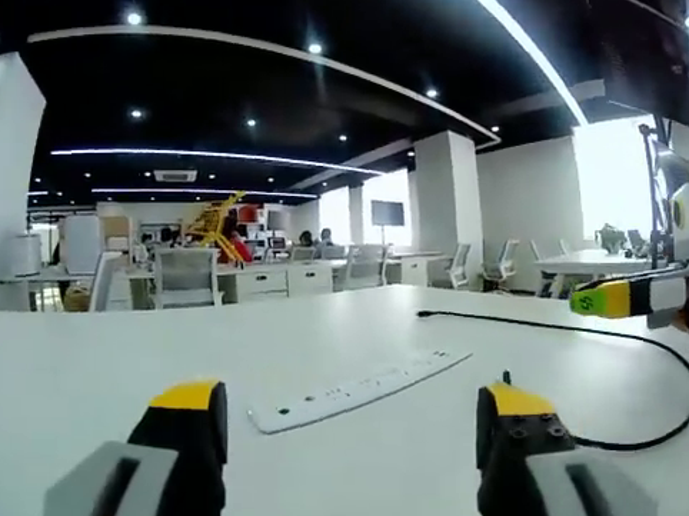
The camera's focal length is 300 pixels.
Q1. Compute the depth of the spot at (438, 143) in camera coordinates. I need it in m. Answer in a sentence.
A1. In camera coordinates, the spot at (438, 143) has a depth of 4.208 m.

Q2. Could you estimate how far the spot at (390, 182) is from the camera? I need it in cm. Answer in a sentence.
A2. Measured from the camera, the spot at (390, 182) is 639.9 cm away.

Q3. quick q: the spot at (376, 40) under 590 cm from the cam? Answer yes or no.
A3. yes

